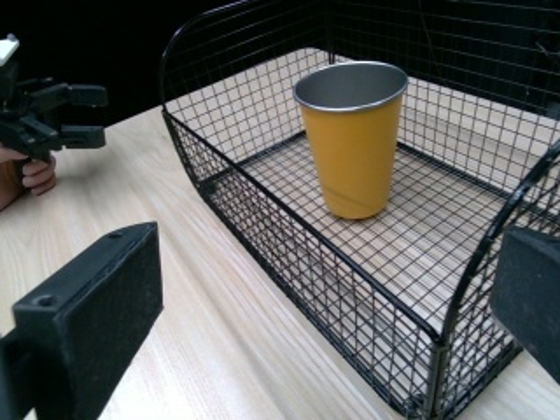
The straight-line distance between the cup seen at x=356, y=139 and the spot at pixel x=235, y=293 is 153 mm.
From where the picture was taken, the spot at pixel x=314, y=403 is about 231 mm away.
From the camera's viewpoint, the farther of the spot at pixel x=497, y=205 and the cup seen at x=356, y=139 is the spot at pixel x=497, y=205.
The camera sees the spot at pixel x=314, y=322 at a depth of 265 mm.
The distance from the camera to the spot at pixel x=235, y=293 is 308 mm.
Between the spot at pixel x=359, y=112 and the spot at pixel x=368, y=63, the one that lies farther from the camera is the spot at pixel x=368, y=63.
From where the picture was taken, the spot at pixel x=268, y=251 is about 331 mm away.
